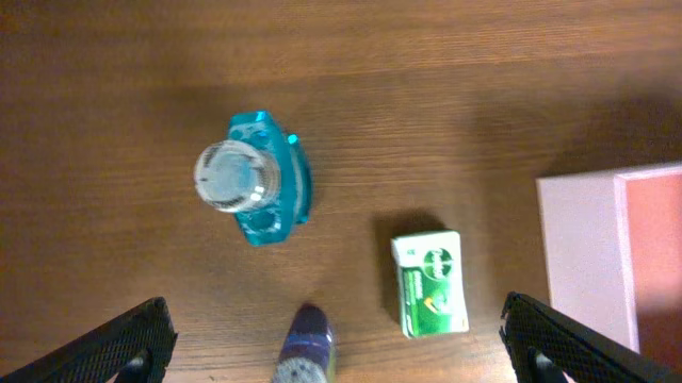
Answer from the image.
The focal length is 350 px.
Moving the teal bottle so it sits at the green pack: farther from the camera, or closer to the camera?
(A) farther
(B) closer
(A) farther
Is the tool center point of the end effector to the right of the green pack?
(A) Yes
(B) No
(B) No
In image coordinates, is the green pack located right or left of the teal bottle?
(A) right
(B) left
(A) right
